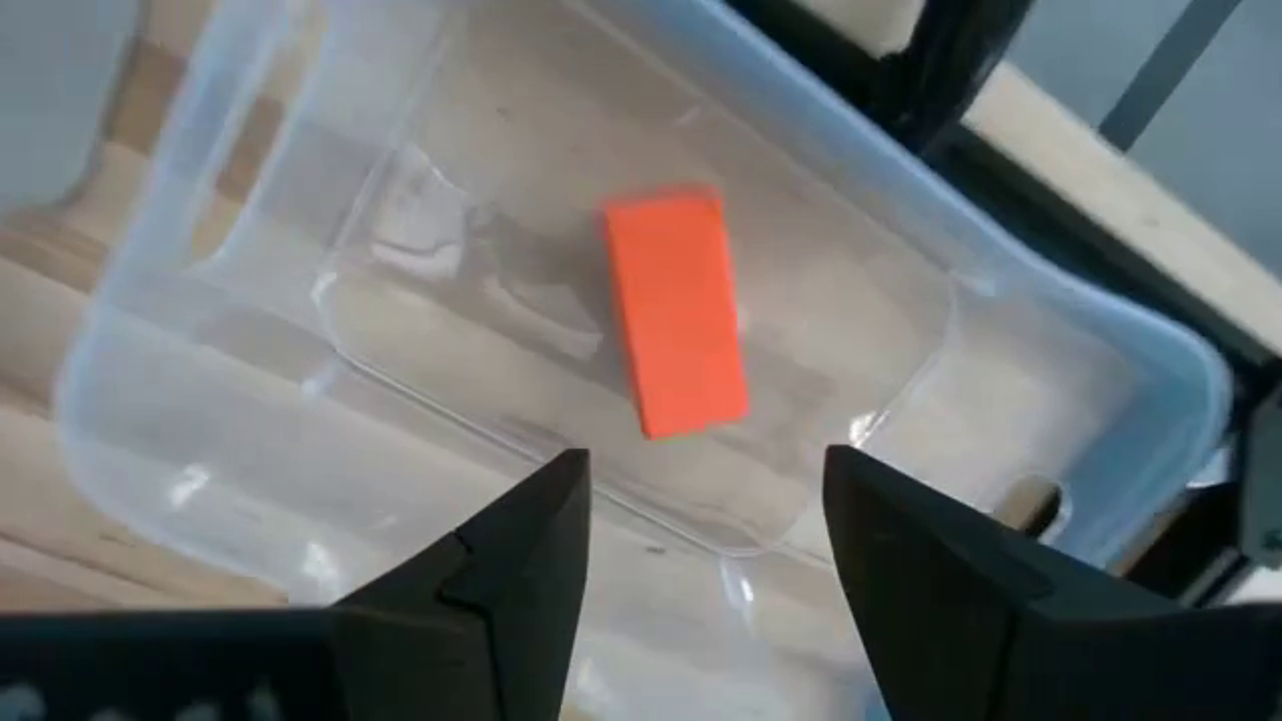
Input: What would you say the width of the orange block near x=666, y=229 is? No need to be exact.
Output: 28 millimeters
Input: please estimate depth for the orange block near x=666, y=229
No need to be exact.
Output: 157 millimeters
Input: Guess the length of the orange block near x=666, y=229. No need to be exact.
Output: 59 millimeters
